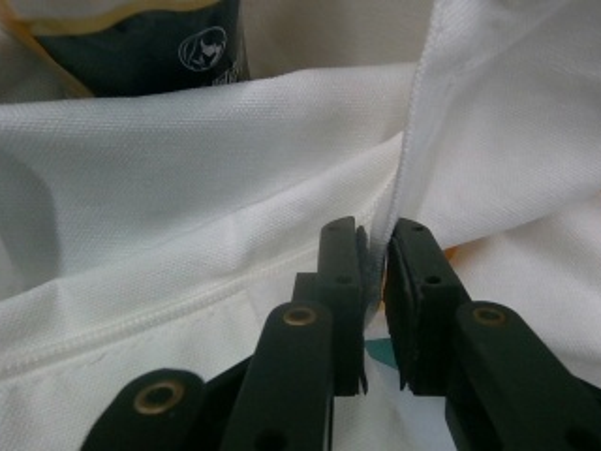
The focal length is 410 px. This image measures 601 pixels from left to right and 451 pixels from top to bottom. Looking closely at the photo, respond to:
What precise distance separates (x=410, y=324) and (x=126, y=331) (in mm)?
78

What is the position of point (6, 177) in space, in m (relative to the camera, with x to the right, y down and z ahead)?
(-0.067, -0.011, 0.099)

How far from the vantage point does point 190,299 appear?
11.7cm

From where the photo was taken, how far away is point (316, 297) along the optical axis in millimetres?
77

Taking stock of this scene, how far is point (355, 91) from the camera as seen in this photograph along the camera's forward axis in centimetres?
11.7

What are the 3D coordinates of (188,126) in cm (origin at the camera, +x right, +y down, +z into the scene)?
(-2.6, -2.3, 9.8)

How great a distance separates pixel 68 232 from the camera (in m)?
0.11

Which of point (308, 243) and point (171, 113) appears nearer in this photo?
point (171, 113)

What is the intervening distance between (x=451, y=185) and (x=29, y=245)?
0.372ft

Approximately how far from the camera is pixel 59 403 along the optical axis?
103 millimetres

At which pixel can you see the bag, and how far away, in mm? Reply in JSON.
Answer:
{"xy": [169, 188], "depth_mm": 109}

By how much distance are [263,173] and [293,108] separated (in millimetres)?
21

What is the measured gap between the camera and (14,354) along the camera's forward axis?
0.337 ft

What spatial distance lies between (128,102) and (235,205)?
1.62 inches

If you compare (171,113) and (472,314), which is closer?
(472,314)

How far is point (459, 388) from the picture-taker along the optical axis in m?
0.07

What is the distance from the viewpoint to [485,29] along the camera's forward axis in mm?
87

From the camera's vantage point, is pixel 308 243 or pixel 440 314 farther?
pixel 308 243
